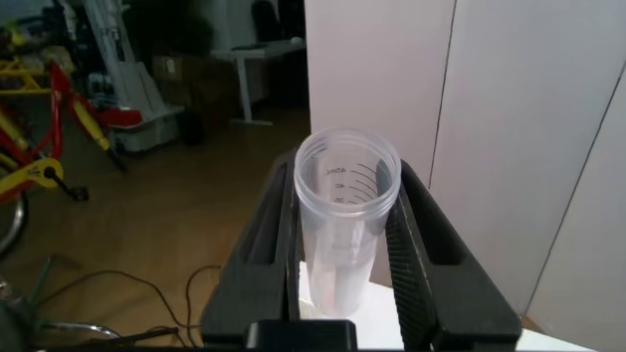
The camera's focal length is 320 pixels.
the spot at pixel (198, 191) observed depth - 84.7 inches.
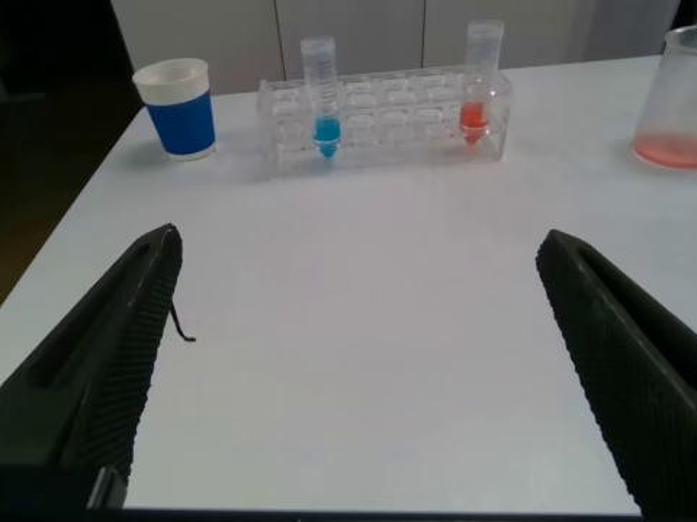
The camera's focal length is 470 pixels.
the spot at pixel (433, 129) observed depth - 18.2 inches.
